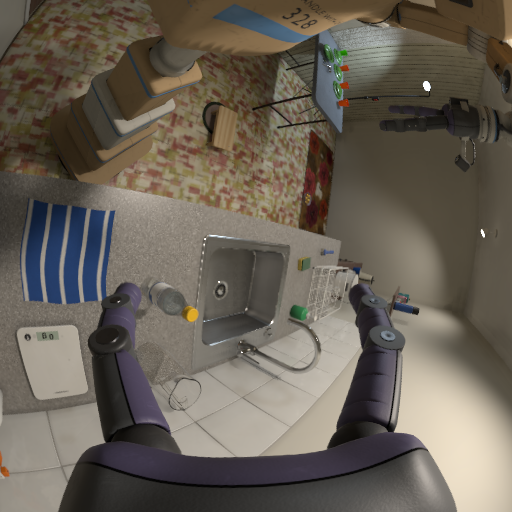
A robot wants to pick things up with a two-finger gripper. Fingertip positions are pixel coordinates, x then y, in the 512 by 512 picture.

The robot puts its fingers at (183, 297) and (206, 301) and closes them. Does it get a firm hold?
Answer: No

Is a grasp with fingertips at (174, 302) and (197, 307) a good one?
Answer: Yes

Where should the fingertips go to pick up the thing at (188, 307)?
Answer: [[178, 320], [190, 300]]

